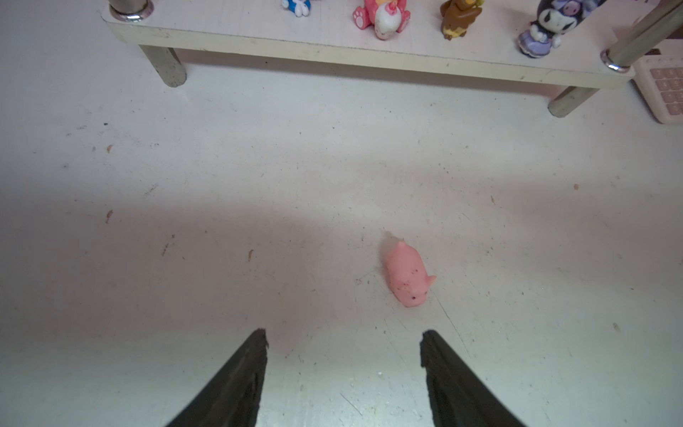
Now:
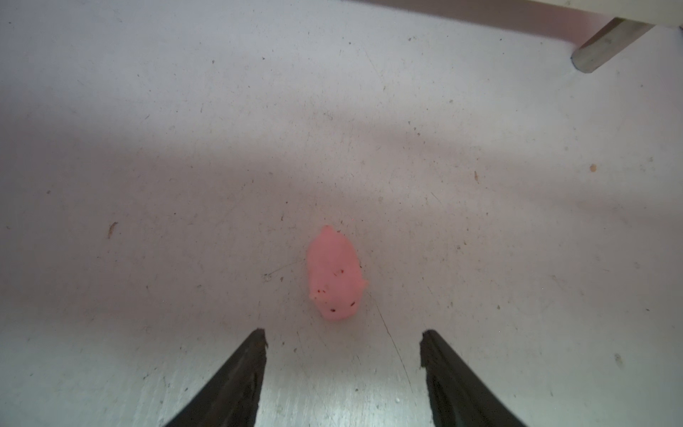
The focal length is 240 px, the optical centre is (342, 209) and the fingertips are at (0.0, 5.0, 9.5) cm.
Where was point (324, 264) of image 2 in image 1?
[404, 265]
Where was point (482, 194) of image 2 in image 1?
[498, 212]
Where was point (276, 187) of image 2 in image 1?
[355, 217]
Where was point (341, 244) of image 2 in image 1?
[412, 252]
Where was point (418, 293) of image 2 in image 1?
[463, 286]
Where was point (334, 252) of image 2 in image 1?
[409, 257]
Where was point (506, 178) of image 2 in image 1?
[513, 199]
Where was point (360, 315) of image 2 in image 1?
[426, 304]
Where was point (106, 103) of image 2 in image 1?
[234, 168]
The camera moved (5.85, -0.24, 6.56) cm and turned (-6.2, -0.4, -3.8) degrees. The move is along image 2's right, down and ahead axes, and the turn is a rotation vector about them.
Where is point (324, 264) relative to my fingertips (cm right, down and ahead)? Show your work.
Same point in image 1: (404, 265)
Lens distortion: small
With the camera's turn undone = (404, 265) rotated by (6.2, 0.4, 3.8) degrees = (402, 242)
Shift in x = 402 - 324 = 78 px
Pixels from centre = 402 - 342 = 60 px
Depth = (focal length · move right - pixels from centre · move ahead) / shift = (240 · 5.85 - 60 · 6.56) / 78 = (1404 - 393.6) / 78 = 1010.4 / 78 = 13.0 cm
Right of the camera ≈ -1.0 cm
Down from the camera ≈ 2.8 cm
From the fingertips = (right, down, depth) - fingertips = (-1.0, 2.8, 13.0) - (0.0, 5.0, 9.5) = (-1.0, -2.2, 3.5) cm
Between the fingers? no
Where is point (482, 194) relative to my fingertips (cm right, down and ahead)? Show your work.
Same point in image 1: (498, 212)
Lens distortion: small
With the camera's turn undone = (498, 212) rotated by (6.2, 0.4, 3.8) degrees = (501, 196)
Shift in x = 501 - 482 = 19 px
Pixels from centre = 501 - 342 = 159 px
Depth = (focal length · move right - pixels from centre · move ahead) / shift = (240 · 5.85 - 159 · 6.56) / 19 = (1404 - 1043.04) / 19 = 360.96 / 19 = 19.0 cm
Right of the camera = (x - centre x) · depth / focal length = (482 - 342) · 19.0 / 240 = 11.1 cm
Down from the camera = (y - centre y) · depth / focal length = (194 - 209) · 19.0 / 240 = -1.2 cm
From the fingertips = (right, down, depth) - fingertips = (11.1, -1.2, 19.0) - (0.0, 5.0, 9.5) = (11.1, -6.2, 9.5) cm
Between the fingers? no
